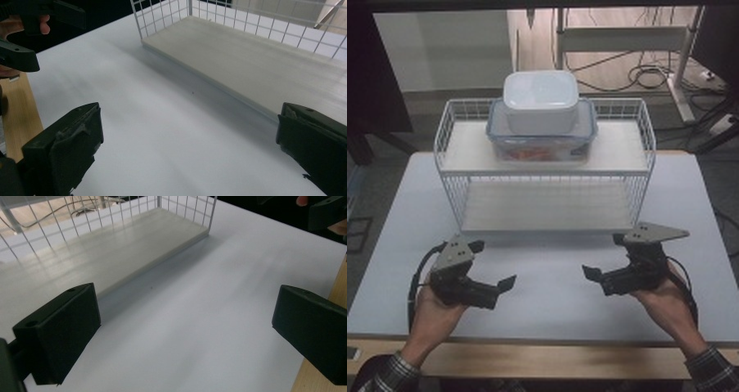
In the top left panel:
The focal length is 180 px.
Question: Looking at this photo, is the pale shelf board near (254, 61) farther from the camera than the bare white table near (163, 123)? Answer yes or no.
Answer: yes

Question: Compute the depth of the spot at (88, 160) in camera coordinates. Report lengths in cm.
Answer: ~7.2 cm

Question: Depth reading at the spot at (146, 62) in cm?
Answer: ~35.2 cm

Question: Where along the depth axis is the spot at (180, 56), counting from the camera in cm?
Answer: ~32.3 cm

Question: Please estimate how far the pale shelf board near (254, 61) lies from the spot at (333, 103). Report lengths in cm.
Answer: ~11.7 cm

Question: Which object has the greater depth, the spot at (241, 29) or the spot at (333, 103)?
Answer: the spot at (241, 29)

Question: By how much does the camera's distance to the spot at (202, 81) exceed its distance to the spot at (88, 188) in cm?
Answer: ~9.4 cm

